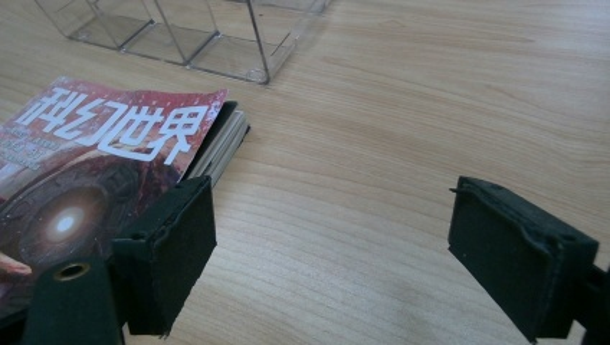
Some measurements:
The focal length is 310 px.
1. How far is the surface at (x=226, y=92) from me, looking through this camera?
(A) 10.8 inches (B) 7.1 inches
(B) 7.1 inches
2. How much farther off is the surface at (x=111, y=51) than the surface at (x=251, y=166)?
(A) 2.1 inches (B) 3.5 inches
(B) 3.5 inches
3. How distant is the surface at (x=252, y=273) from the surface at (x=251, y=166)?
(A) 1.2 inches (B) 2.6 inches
(B) 2.6 inches
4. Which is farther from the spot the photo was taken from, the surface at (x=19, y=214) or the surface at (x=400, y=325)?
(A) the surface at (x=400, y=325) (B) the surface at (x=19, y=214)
(B) the surface at (x=19, y=214)
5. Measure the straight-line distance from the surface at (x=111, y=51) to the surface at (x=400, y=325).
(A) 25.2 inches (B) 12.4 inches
(B) 12.4 inches
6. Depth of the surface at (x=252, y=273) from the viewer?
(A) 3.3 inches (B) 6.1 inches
(B) 6.1 inches
